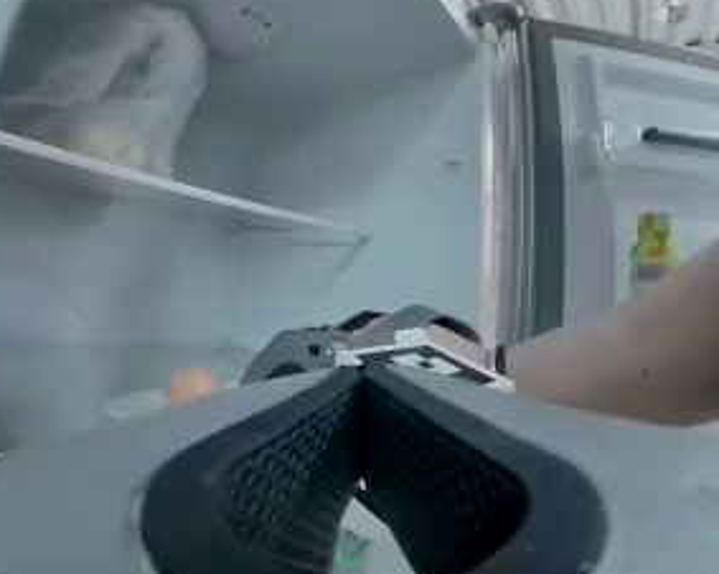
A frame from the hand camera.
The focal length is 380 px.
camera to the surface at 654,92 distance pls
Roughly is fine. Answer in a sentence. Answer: The surface at 654,92 appears at a camera distance of 34 cm.
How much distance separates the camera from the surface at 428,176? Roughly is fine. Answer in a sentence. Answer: Looking through the camera, the surface at 428,176 is about 44 cm away.
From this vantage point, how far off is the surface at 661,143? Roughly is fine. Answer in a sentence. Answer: The surface at 661,143 sits 30 cm from the camera.
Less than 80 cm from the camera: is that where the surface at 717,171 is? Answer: Yes.
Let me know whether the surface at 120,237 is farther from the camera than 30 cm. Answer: Yes.
